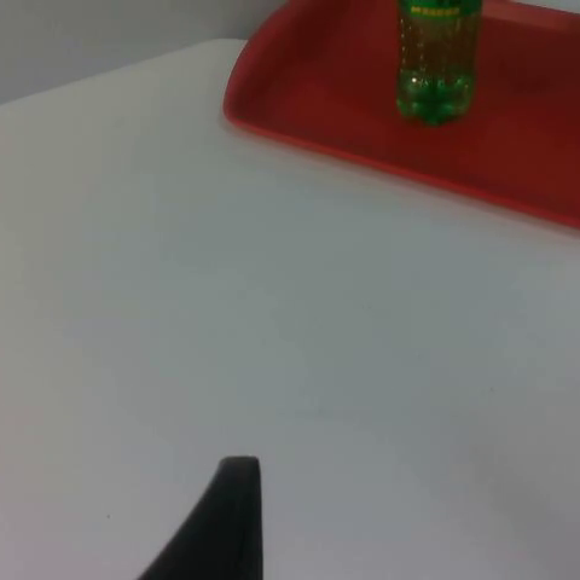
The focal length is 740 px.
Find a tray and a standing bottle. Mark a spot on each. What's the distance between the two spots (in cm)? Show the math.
Tray: at (566, 181), depth: about 55.8 cm
Standing bottle: at (438, 61), depth: about 57.7 cm
Offset across the image: about 13.3 cm
Depth offset = 57.7 - 55.8 = 1.9 cm
Distance = sqrt(offset across the image^2 + depth offset^2) = sqrt(13.3^2 + 1.9^2) = 13.4 cm
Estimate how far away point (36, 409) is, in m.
0.481
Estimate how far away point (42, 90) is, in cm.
71.4
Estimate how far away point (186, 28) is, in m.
0.724
